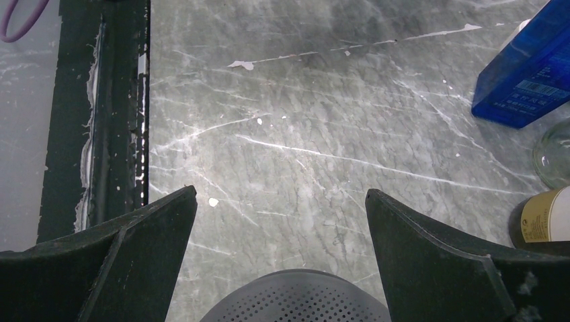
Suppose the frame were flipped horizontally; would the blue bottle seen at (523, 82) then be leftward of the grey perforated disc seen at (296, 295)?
yes
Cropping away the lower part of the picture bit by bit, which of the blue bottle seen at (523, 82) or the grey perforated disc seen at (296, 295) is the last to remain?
the blue bottle
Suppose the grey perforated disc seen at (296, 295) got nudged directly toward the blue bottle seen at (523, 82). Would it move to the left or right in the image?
right
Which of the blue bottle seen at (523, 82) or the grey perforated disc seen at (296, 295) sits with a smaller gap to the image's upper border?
the blue bottle
